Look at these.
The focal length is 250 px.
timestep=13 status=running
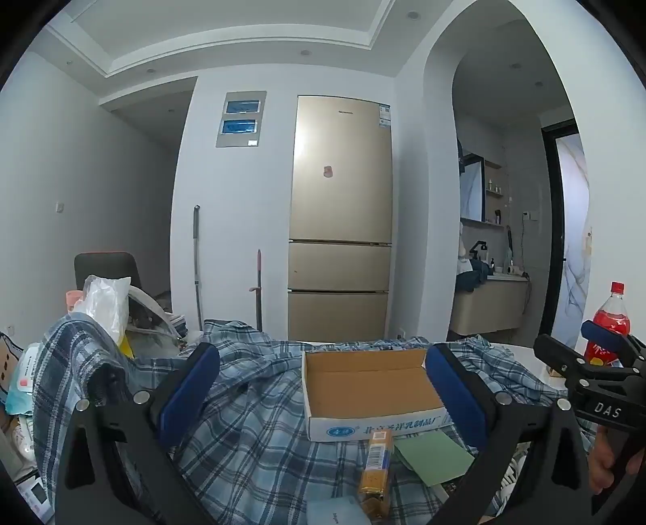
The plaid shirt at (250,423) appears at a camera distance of 24 centimeters.
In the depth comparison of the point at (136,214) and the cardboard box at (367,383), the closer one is the cardboard box at (367,383).
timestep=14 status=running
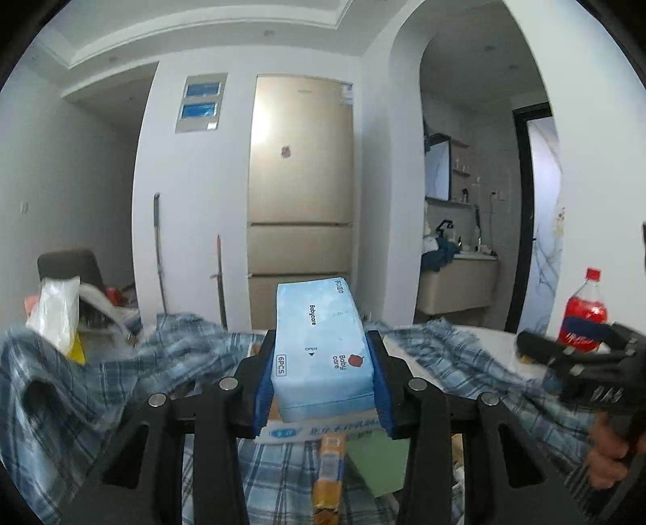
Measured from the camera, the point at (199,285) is 159 centimeters away.
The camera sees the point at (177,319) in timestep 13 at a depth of 50 centimeters.
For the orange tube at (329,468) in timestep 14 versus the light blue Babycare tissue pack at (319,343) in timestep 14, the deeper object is the orange tube.
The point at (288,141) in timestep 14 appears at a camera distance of 107 centimeters.
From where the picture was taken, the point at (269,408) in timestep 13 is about 30 centimeters away.
